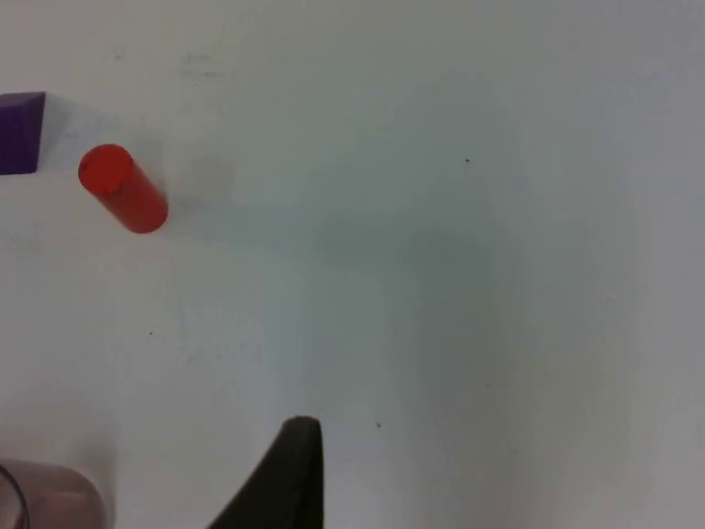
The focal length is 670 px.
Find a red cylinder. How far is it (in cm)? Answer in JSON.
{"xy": [123, 189], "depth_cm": 35.7}
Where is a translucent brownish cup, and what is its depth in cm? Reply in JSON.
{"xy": [54, 495], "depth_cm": 29.7}
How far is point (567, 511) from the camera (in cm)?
34.8
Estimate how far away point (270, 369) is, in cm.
37.8
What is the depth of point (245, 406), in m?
0.372
